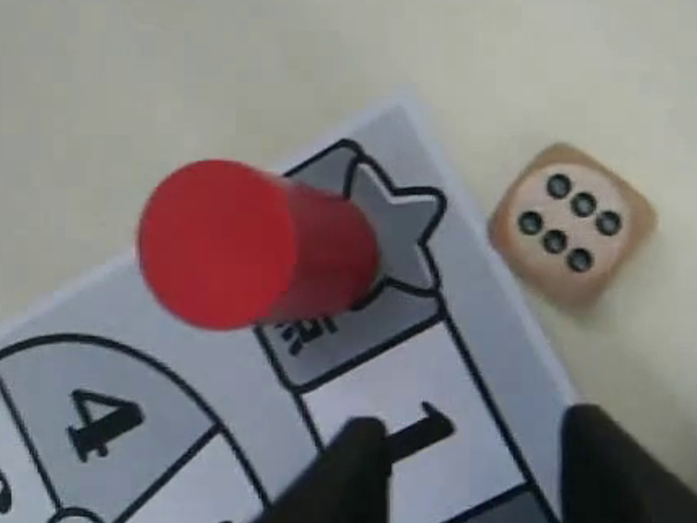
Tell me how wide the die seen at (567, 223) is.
1.1 in
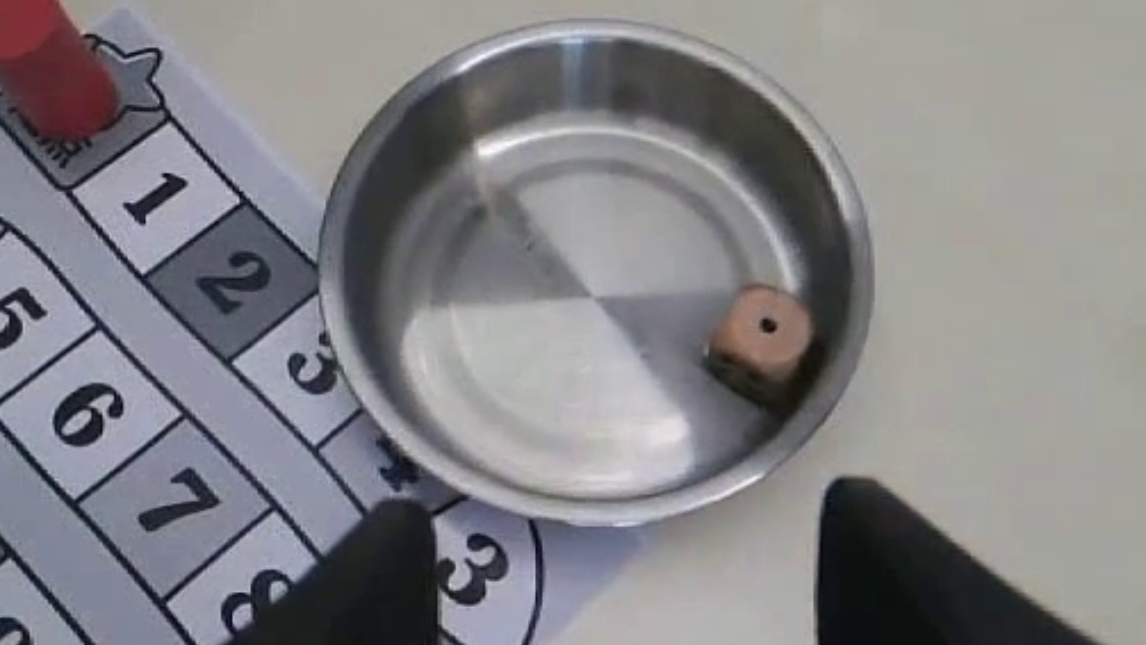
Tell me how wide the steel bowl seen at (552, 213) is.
7.2 in
